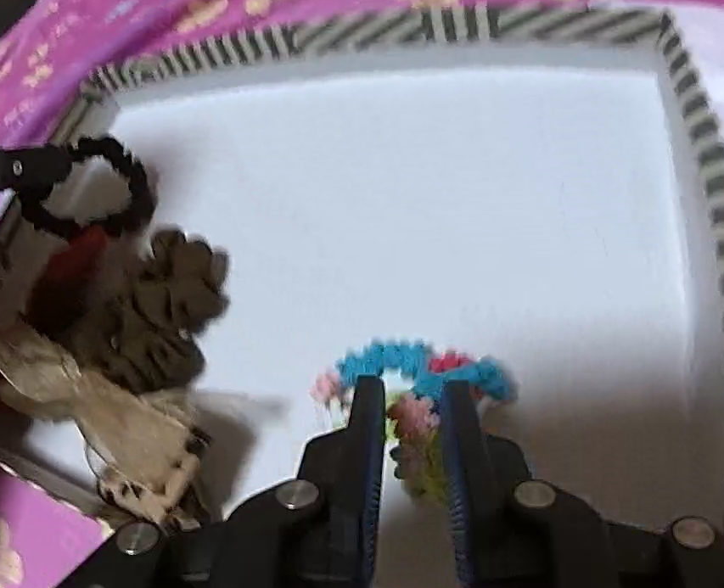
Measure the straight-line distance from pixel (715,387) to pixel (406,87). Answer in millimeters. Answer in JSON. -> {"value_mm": 188}
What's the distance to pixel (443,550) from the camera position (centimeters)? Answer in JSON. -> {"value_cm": 13.9}
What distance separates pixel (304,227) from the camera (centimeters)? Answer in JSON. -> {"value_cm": 21.2}
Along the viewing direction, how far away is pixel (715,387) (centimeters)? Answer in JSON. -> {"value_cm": 12.4}
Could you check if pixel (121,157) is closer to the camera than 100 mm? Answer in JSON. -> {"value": false}
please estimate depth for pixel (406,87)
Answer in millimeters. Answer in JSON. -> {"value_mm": 235}
